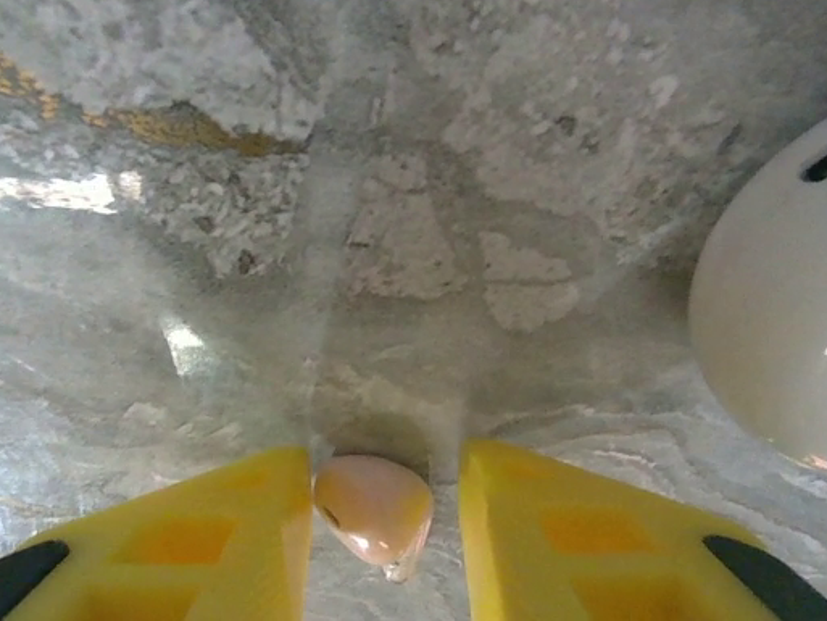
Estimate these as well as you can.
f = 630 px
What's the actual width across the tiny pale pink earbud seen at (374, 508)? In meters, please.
0.014 m
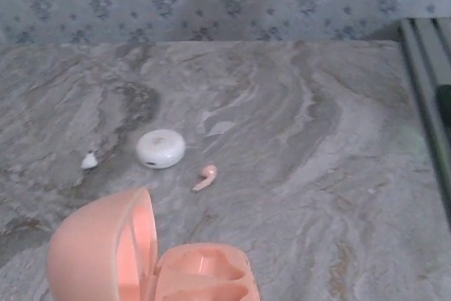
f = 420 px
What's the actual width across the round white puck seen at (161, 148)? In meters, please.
0.049 m
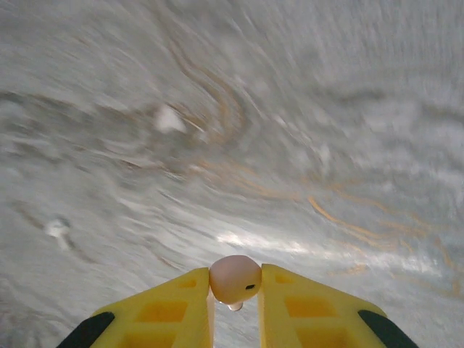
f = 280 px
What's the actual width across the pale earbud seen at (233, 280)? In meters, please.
0.015 m
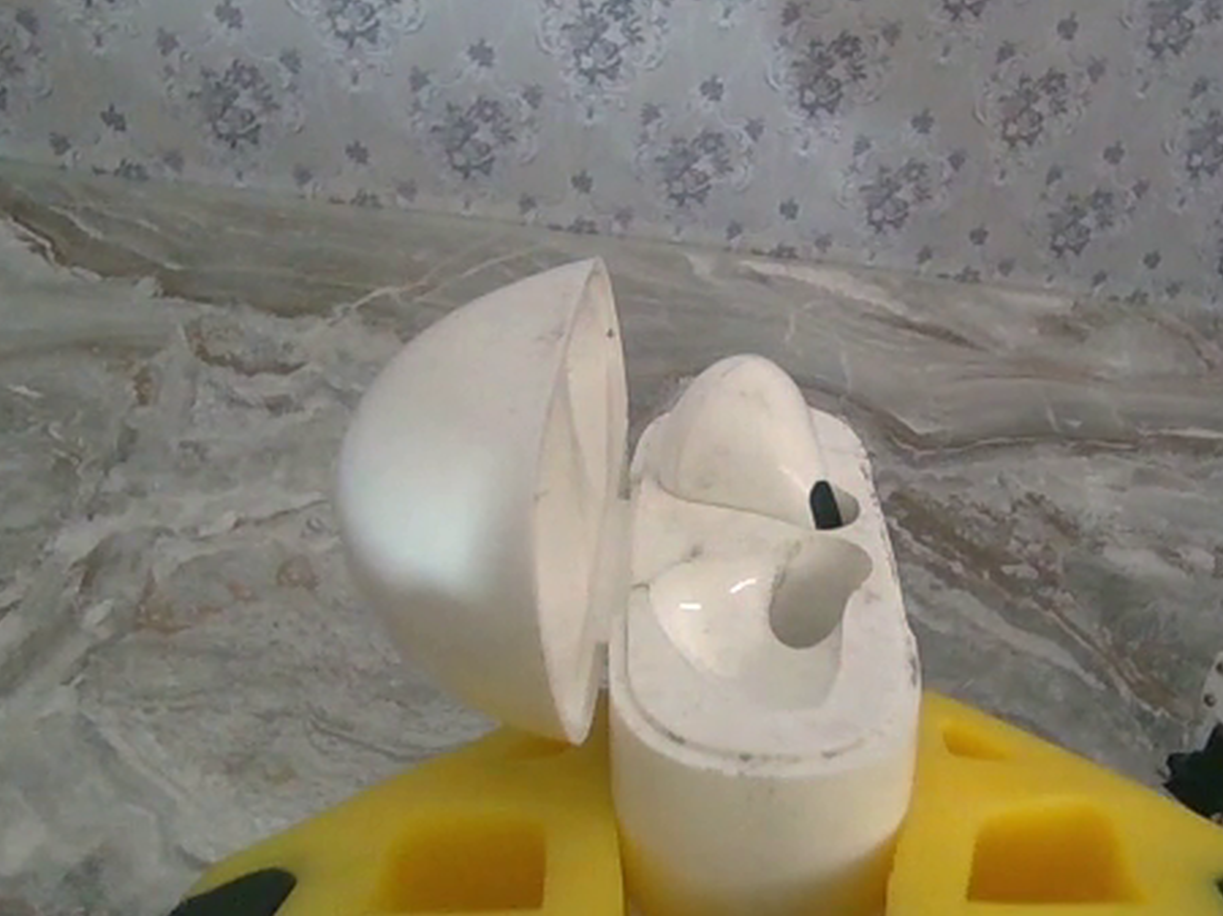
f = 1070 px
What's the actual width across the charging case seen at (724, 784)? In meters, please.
0.048 m
